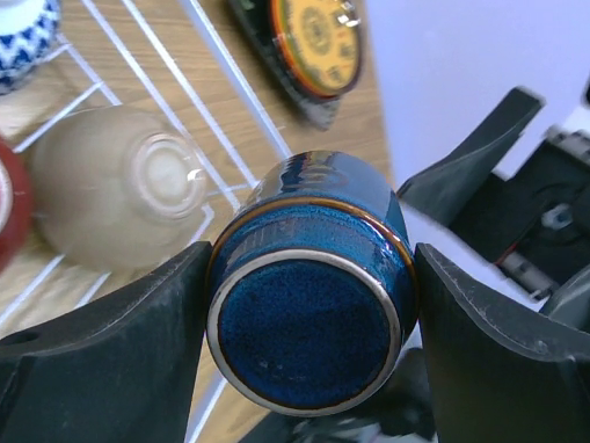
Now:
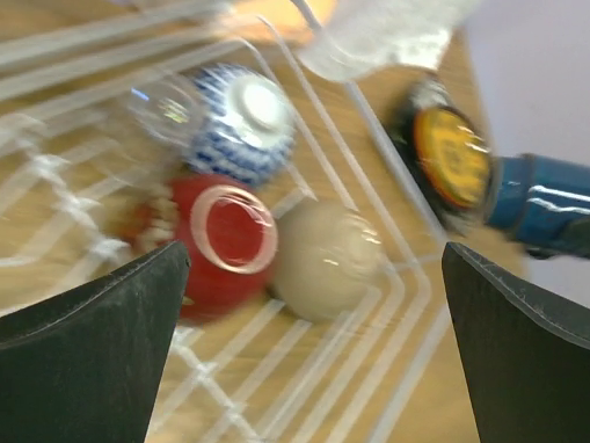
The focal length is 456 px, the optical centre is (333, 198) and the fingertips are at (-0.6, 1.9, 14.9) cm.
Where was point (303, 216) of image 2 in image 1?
[80, 133]
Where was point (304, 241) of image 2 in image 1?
[81, 175]
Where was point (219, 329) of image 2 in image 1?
out of view
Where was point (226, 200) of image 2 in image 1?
out of view
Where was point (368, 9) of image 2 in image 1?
out of view
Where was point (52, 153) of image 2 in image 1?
out of view
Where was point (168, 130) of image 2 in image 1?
out of view
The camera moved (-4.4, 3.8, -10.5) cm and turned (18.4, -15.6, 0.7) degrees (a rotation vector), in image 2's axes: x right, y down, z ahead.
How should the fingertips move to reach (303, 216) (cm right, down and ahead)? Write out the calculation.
Same point in image 1: (80, 133)
Lens distortion: small
Without the rotation = (80, 133) rotated by (-18.4, 15.6, -0.7) degrees = (224, 283)
Shift in x = 224 - 303 = -79 px
Pixels from centre = 224 - 333 = -109 px
Depth = (focal length * move right - pixels from centre * move ahead) / shift = (456 * (-4.4) - (-109) * (-10.5)) / (-79) = (-2006.4 - 1144.5) / (-79) = -3150.9 / (-79) = 39.9 cm
Right of the camera = (x - centre x) * depth / focal length = (303 - 333) * 39.9 / 456 = -2.6 cm
Down from the camera = (y - centre y) * depth / focal length = (216 - 198) * 39.9 / 456 = 1.6 cm
Offset = (right, down, depth) - fingertips = (-2.6, 1.6, 39.9) - (-0.6, 1.9, 14.9) = (-2.0, -0.3, 25.0) cm
If I closed now, would that point be between the fingertips? no
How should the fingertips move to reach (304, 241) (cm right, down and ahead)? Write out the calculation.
Same point in image 1: (81, 175)
Lens distortion: small
Without the rotation = (81, 175) rotated by (-18.4, 15.6, -0.7) degrees = (221, 322)
Shift in x = 221 - 304 = -83 px
Pixels from centre = 221 - 333 = -112 px
Depth = (focal length * move right - pixels from centre * move ahead) / shift = (456 * (-4.4) - (-112) * (-10.5)) / (-83) = (-2006.4 - 1176) / (-83) = -3182.4 / (-83) = 38.3 cm
Right of the camera = (x - centre x) * depth / focal length = (304 - 333) * 38.3 / 456 = -2.4 cm
Down from the camera = (y - centre y) * depth / focal length = (241 - 198) * 38.3 / 456 = 3.6 cm
Offset = (right, down, depth) - fingertips = (-2.4, 3.6, 38.3) - (-0.6, 1.9, 14.9) = (-1.8, 1.7, 23.4) cm
If I closed now, would that point be between the fingertips? no
